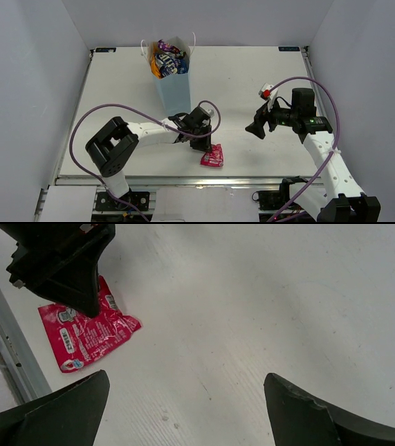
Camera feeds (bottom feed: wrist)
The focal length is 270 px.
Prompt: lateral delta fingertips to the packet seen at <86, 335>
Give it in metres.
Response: left: 0.127

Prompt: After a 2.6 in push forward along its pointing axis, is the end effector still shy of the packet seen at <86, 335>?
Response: yes

